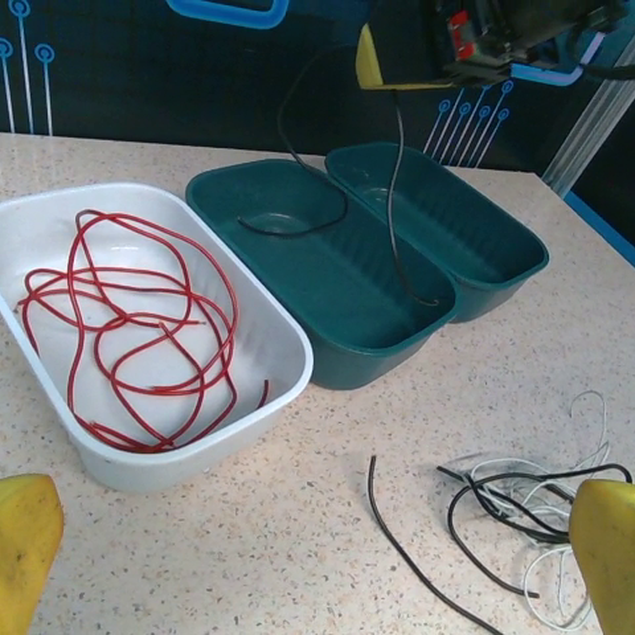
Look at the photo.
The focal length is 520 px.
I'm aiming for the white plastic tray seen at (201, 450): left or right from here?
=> left
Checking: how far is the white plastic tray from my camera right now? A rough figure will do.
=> ~279 millimeters
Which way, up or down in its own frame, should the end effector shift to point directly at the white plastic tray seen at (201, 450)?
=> down
